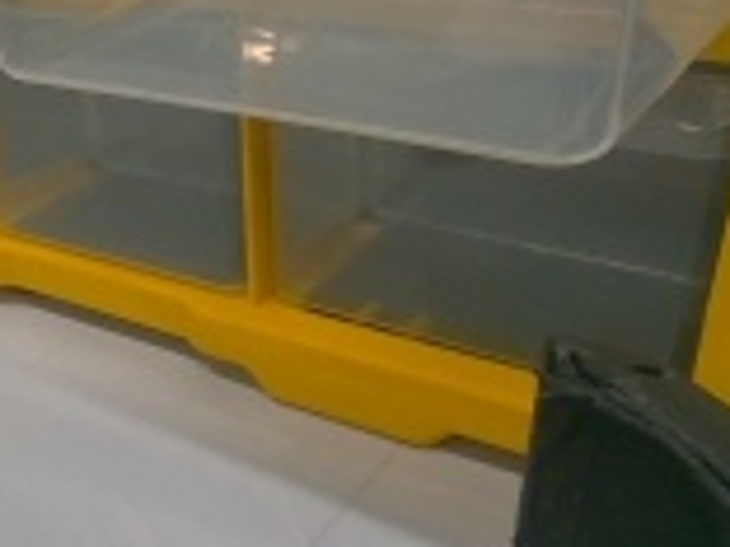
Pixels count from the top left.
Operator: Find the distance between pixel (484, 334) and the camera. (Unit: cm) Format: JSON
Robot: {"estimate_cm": 27.3}
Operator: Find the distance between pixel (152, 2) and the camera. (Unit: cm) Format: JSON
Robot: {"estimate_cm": 16.9}
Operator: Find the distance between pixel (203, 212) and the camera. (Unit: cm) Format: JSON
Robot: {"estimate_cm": 30.0}
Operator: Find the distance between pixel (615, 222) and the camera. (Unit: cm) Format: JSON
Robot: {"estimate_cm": 24.5}
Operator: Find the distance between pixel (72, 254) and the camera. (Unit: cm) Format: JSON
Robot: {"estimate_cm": 33.3}
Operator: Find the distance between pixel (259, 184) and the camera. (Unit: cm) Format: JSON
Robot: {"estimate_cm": 28.4}
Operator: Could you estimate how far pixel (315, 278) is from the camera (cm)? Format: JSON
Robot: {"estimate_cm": 29.1}
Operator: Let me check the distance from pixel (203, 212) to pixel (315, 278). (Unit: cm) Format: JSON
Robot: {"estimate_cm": 4.0}
